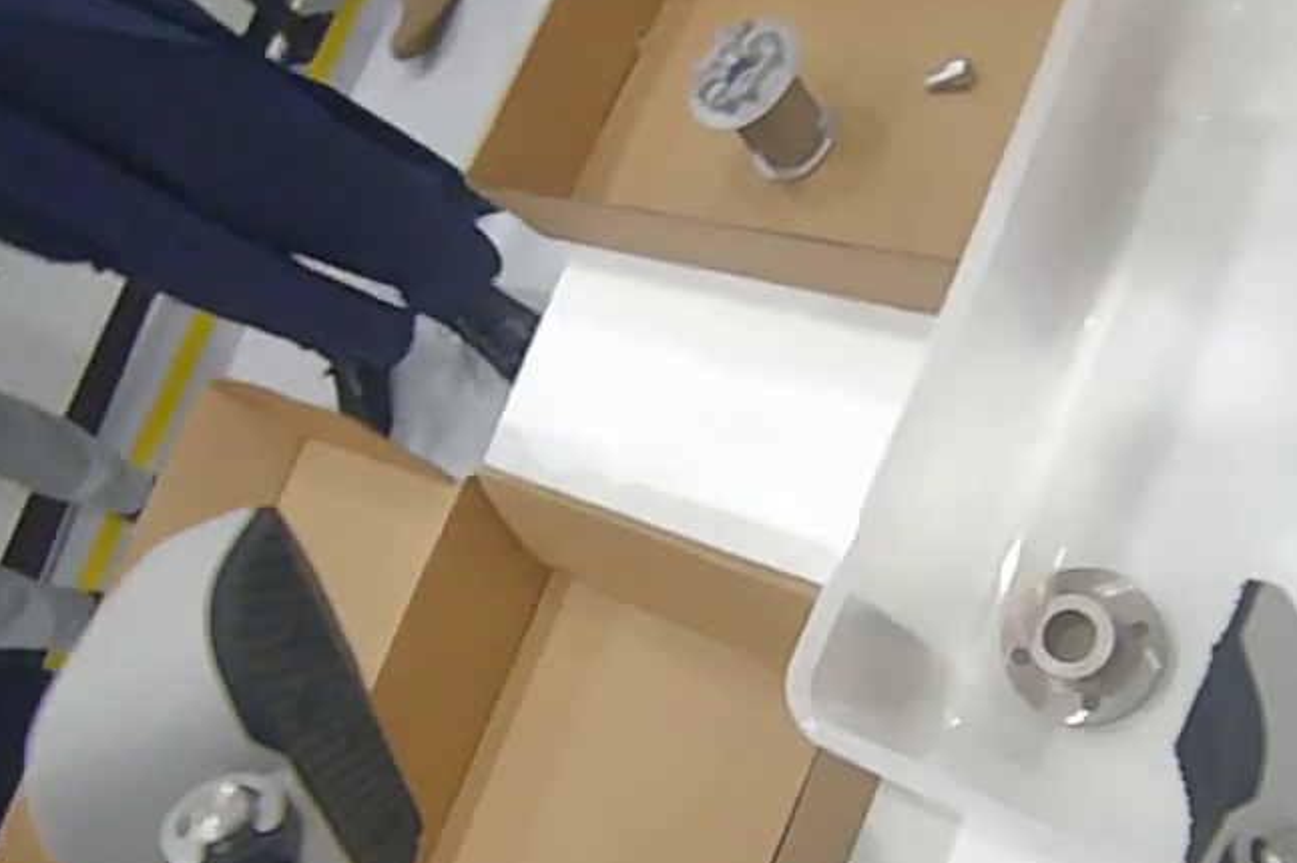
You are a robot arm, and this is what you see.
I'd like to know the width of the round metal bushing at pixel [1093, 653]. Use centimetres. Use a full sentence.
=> The round metal bushing at pixel [1093, 653] has a width of 5.5 cm.
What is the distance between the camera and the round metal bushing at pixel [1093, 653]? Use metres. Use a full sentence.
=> The camera is separated from the round metal bushing at pixel [1093, 653] by 0.327 m.
